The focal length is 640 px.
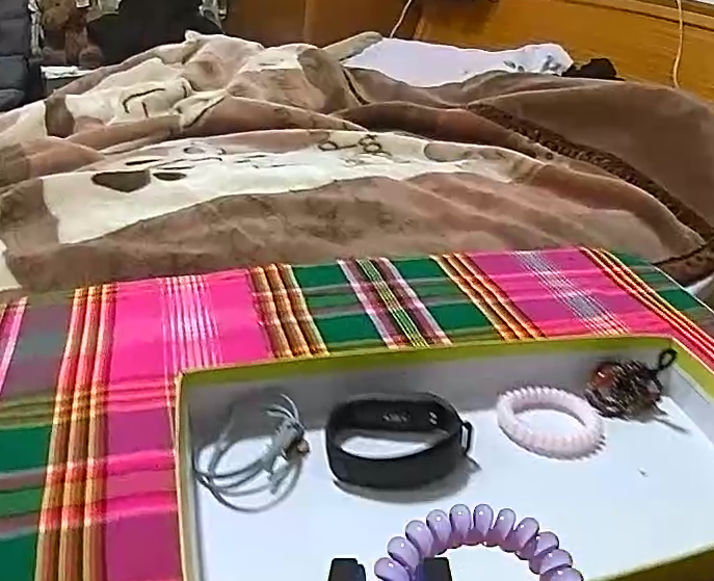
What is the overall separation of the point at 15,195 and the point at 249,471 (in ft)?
2.152

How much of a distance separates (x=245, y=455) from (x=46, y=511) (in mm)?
97

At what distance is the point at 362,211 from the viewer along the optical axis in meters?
0.765

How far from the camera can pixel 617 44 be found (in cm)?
146.7

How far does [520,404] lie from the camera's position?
32.6 cm

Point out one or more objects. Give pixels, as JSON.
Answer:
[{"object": "purple spiral bracelet", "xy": [485, 578]}]

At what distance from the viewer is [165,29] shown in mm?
2267

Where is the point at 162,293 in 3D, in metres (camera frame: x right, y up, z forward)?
(-0.135, 0.001, 0.432)

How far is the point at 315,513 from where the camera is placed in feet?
0.836

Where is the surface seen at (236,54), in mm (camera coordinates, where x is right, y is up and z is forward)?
(-282, 561, 1413)

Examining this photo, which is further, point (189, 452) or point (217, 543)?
point (189, 452)

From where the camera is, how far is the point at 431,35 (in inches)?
82.87

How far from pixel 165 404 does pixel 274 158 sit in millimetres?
670

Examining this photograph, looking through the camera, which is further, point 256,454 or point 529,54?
point 529,54

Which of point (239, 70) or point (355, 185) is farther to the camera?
point (239, 70)

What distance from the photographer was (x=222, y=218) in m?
0.714

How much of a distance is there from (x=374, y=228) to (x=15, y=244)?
0.413 meters

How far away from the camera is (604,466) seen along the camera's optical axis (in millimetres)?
289
